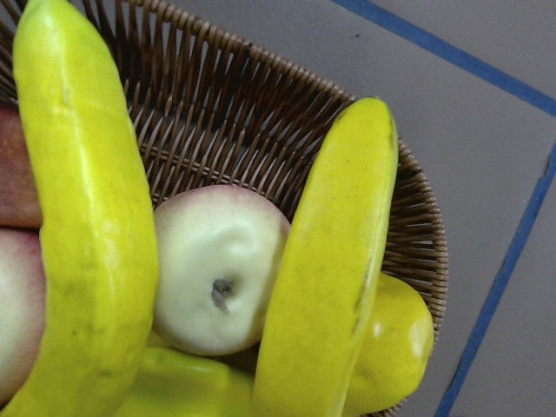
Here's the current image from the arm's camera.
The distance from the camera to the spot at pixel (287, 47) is 237 mm.
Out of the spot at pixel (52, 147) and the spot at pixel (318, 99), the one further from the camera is the spot at pixel (318, 99).
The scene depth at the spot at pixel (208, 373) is 181 mm.
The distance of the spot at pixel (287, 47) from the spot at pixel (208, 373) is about 182 mm.
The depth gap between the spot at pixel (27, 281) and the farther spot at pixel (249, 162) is 71 mm.
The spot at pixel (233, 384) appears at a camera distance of 183 mm.
